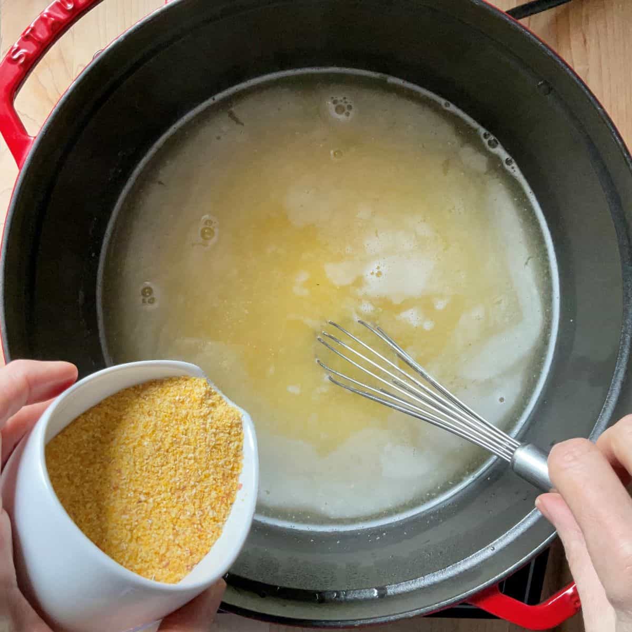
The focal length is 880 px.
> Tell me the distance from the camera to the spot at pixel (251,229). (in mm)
~439mm
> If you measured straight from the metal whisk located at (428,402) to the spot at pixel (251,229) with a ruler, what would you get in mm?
~122mm
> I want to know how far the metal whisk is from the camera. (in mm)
~416mm
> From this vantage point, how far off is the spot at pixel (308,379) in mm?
~433mm
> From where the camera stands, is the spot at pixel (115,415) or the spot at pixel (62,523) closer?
the spot at pixel (62,523)
